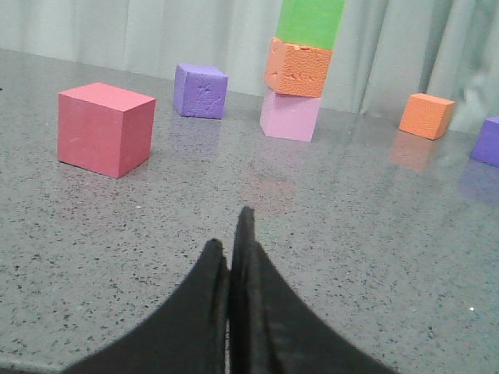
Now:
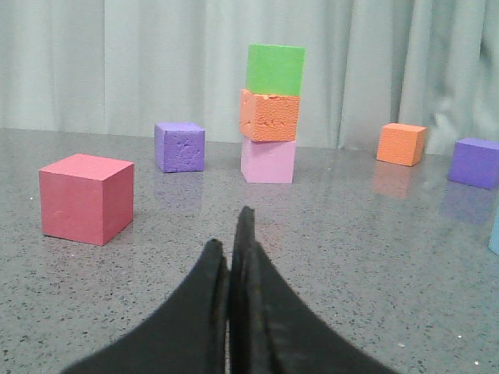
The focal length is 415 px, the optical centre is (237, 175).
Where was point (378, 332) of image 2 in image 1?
[389, 295]
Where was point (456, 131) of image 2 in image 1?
[484, 110]
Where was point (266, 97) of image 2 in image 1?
[298, 47]
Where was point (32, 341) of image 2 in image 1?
[44, 260]
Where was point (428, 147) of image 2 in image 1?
[453, 123]
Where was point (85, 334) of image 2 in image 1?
[97, 260]
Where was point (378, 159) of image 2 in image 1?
[400, 128]
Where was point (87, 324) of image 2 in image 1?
[100, 251]
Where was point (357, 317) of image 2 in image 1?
[370, 278]
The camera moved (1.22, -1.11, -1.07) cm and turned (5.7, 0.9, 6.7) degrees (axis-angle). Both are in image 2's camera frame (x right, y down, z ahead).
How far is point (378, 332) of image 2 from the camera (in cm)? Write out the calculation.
Same point in image 1: (389, 295)
Lens distortion: small
Without the rotation = (389, 295) rotated by (-5.7, -0.9, -6.7) degrees = (402, 321)
Parallax in x = 402 - 378 = 24 px
Pixels from centre = 402 - 237 = 165 px
Depth = (focal length * move right - pixels from centre * move ahead) / parallax = (415 * 1.22 - 165 * (-1.07)) / 24 = (506.3 - (-176.55)) / 24 = 682.85 / 24 = 28.5 cm
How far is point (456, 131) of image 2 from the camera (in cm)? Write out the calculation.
Same point in image 1: (484, 110)
Lens distortion: small
Without the rotation = (484, 110) rotated by (-5.7, -0.9, -6.7) degrees = (465, 125)
Parallax in x = 465 - 456 = 9 px, too small to triangulate
Depth by eye: about 79.6 cm
